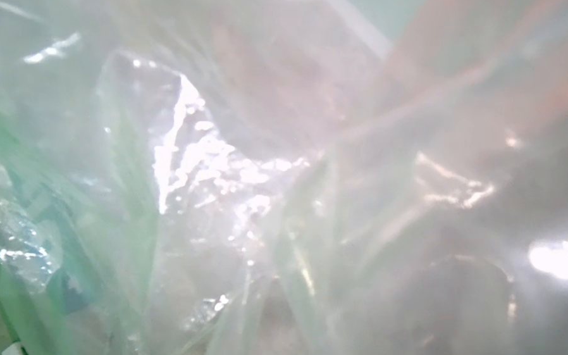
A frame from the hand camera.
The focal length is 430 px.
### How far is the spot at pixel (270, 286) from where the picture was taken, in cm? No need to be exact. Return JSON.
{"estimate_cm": 11}

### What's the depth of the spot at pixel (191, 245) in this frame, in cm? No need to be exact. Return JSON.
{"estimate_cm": 12}

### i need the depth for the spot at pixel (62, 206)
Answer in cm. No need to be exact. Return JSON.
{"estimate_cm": 15}

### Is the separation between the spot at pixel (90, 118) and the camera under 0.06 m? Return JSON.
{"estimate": false}

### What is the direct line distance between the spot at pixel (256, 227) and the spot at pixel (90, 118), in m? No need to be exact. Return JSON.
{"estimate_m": 0.05}

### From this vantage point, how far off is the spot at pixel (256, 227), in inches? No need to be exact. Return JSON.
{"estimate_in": 4}

